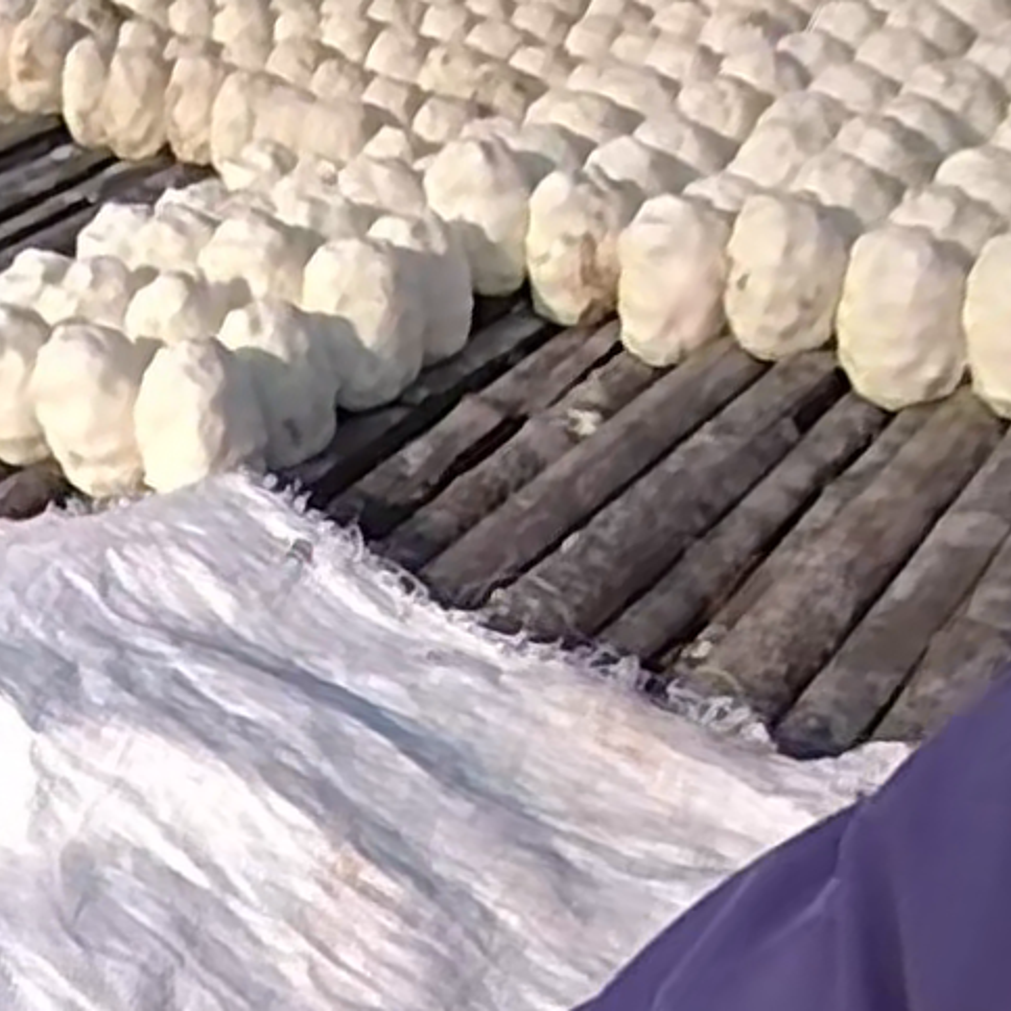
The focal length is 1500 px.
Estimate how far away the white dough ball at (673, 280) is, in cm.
106.6
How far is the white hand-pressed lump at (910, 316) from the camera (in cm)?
101.1
